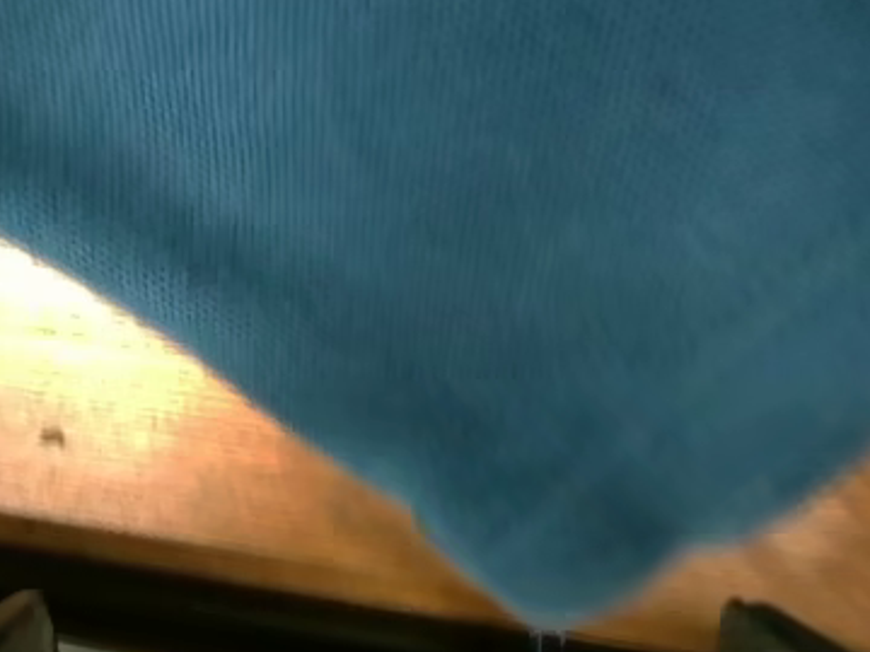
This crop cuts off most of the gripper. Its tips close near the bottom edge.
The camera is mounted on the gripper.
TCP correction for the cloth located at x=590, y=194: Right: 22 mm; up: 49 mm.
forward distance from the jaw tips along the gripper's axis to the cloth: 19 mm.
